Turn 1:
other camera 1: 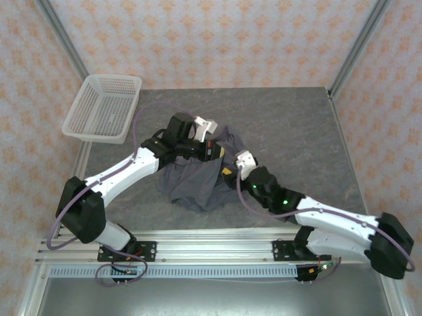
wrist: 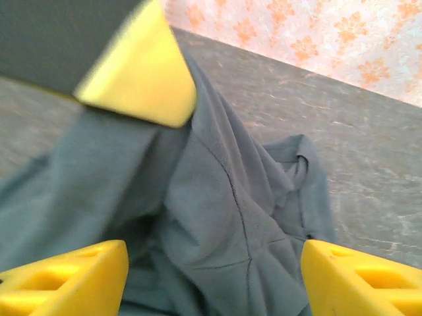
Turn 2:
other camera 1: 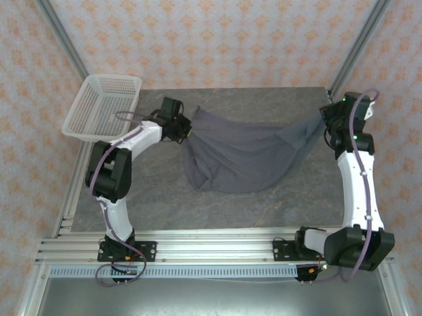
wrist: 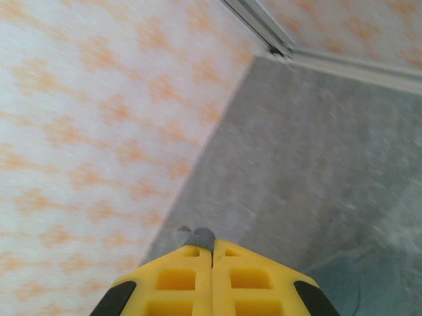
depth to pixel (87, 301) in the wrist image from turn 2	63.2 cm.
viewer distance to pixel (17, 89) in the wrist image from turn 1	43.6 cm.
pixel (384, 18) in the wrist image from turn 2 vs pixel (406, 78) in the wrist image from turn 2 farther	Pixel (406, 78) in the wrist image from turn 2.
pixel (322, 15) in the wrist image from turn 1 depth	49.1 cm.
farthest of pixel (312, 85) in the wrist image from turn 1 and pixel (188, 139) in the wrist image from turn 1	Pixel (312, 85) in the wrist image from turn 1.
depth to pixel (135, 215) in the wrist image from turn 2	58.8 cm.
